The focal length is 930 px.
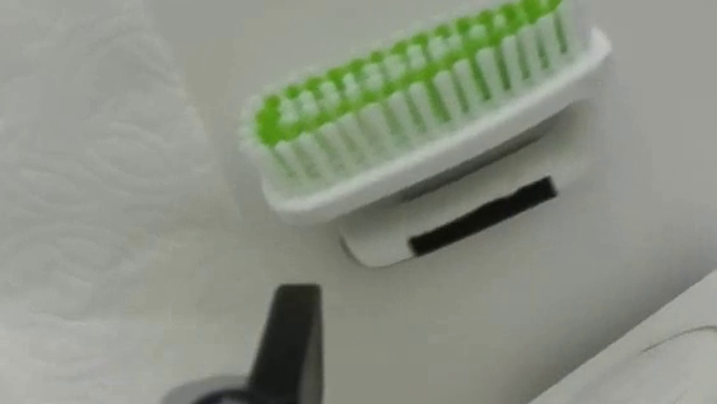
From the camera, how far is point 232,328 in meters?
0.32

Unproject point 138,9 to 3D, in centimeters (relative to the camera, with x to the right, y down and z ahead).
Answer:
(-6.2, -5.5, 26.9)

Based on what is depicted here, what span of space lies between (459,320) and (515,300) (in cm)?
2.1

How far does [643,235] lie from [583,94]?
6.2cm

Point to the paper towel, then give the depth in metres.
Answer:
(5, 173), 0.286 metres

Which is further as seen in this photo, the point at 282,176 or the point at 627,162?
the point at 627,162

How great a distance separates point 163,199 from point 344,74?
70 millimetres

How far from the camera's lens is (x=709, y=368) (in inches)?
10.59

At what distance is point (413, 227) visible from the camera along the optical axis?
11.79 inches

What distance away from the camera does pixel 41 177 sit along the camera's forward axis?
288mm

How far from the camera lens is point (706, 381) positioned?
26.6 centimetres

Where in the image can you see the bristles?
(438,74)

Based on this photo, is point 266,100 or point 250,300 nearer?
point 266,100

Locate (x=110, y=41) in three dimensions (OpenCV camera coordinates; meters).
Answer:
(-0.071, -0.046, 0.272)

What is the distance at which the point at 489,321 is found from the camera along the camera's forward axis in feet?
1.07

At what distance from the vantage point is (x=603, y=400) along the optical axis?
11.28 inches

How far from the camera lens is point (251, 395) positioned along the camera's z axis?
12.0cm

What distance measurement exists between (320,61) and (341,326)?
9.5cm

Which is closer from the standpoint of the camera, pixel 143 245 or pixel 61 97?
pixel 61 97
